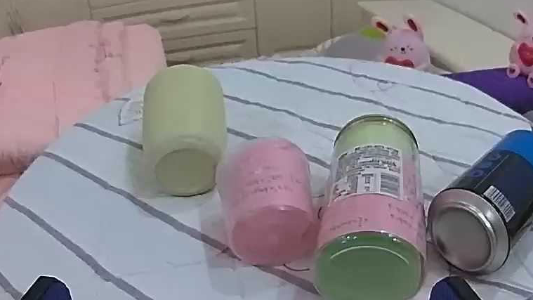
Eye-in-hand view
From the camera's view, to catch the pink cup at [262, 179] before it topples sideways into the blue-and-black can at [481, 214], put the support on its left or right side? right
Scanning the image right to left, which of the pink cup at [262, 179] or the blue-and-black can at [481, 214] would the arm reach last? the pink cup
